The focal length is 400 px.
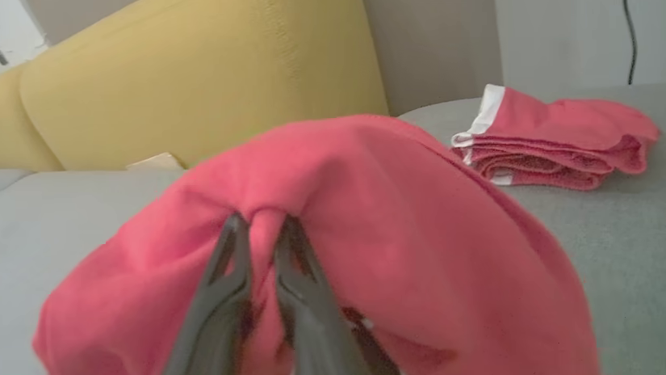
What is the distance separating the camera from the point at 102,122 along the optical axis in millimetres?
977

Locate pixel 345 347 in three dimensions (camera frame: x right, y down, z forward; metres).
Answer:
(0.002, 0.026, 0.065)

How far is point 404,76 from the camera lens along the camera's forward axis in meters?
0.90

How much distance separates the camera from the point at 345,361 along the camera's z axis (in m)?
0.06

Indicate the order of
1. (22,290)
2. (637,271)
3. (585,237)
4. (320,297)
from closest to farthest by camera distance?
1. (320,297)
2. (637,271)
3. (585,237)
4. (22,290)

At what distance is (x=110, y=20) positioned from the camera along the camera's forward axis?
850mm

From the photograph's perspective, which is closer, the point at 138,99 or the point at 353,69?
the point at 353,69

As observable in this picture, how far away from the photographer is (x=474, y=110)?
61.7cm

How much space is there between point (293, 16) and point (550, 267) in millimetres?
564

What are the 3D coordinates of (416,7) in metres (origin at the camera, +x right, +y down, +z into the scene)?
(0.159, -0.348, 0.801)

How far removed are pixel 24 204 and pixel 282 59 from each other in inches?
32.04

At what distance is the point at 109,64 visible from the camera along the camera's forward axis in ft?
2.72

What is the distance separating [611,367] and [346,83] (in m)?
0.59

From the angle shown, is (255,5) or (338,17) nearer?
(255,5)

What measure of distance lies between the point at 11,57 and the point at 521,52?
6.740 ft

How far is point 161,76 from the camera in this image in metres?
0.76

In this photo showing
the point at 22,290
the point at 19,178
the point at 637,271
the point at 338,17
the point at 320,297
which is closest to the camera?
the point at 320,297

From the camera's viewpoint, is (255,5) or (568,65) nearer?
(255,5)

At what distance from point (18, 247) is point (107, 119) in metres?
0.41

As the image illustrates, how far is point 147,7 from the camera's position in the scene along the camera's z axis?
75.3 centimetres

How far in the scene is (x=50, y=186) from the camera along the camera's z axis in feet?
3.17

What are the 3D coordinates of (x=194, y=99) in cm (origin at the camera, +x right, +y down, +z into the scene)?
(-27.4, -17.5, 75.3)

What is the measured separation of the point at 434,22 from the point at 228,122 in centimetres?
44.2
